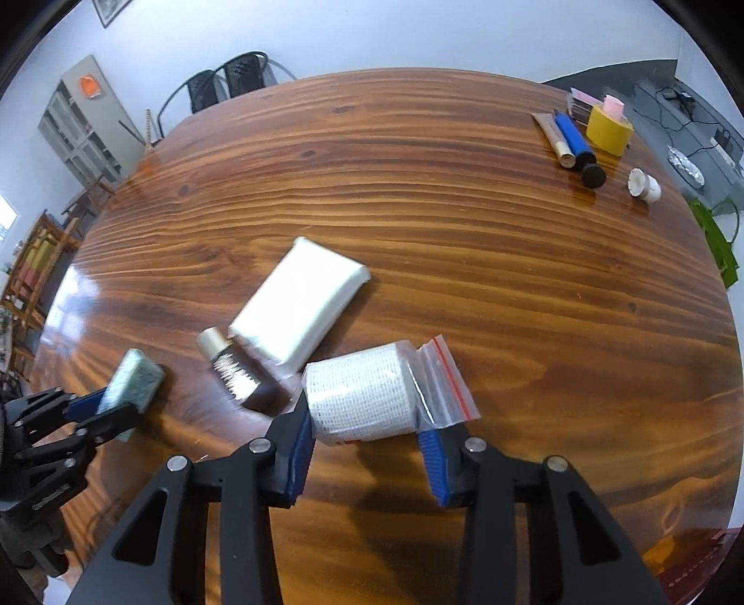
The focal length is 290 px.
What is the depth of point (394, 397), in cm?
10.0
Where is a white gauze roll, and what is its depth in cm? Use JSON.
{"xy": [362, 395], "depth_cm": 10.3}
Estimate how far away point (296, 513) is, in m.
0.121
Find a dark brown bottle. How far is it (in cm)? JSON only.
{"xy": [244, 377], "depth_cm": 13.7}
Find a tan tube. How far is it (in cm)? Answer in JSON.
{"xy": [567, 158], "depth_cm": 18.9}
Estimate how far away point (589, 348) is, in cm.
13.2
